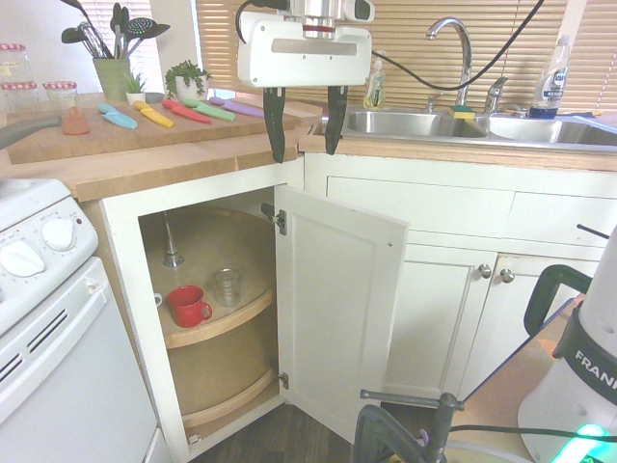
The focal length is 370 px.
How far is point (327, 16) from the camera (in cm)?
44.1
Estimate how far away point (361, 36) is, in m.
0.51
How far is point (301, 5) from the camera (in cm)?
43.3
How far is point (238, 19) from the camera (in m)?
0.42
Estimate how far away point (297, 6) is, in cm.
43.4
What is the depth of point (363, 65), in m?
0.53
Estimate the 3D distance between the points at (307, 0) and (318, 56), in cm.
6.8
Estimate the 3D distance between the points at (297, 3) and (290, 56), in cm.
5.6
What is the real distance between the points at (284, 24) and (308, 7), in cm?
3.2
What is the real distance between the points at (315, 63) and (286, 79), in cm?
4.9
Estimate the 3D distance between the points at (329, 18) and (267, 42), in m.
0.08
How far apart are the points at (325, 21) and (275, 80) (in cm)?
9.4
